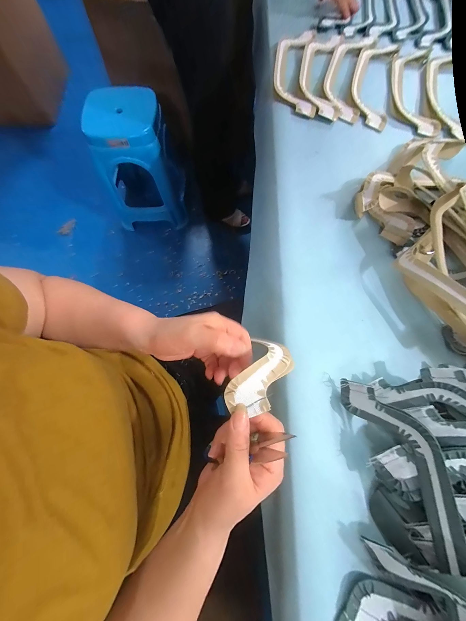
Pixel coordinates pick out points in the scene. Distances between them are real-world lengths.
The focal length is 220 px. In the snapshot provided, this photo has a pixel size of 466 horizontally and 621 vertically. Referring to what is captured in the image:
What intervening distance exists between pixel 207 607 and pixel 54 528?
1.575 feet

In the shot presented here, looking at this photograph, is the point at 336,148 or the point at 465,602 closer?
the point at 465,602

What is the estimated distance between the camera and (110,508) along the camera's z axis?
0.672 feet

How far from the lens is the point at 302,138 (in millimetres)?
422

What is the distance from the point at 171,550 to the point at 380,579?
22.0 centimetres

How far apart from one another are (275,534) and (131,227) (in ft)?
4.145

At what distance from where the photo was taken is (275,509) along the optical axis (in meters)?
0.286

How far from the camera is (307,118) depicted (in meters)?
0.440

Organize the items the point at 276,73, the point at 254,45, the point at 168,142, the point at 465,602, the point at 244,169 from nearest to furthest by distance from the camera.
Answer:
the point at 465,602 → the point at 276,73 → the point at 254,45 → the point at 168,142 → the point at 244,169

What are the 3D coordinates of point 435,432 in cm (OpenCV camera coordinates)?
(22.0, 13.2, 24.2)

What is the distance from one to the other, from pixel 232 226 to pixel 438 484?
1.147 meters

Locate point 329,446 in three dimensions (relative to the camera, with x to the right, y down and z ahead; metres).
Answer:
(0.120, 0.170, 0.278)

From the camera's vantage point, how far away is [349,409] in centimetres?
27.3

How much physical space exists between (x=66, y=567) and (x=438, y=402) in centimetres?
37.4

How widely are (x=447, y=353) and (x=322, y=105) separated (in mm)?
487

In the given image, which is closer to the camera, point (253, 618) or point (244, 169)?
point (253, 618)

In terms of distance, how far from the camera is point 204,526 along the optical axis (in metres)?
0.189

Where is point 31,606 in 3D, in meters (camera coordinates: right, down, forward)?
(-0.130, 0.191, 0.144)

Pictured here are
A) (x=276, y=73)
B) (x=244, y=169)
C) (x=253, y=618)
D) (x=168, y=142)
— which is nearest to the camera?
(x=253, y=618)

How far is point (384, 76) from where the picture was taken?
1.579ft

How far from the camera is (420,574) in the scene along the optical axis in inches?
8.11

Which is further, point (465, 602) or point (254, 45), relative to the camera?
point (254, 45)

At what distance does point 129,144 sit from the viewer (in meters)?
0.814
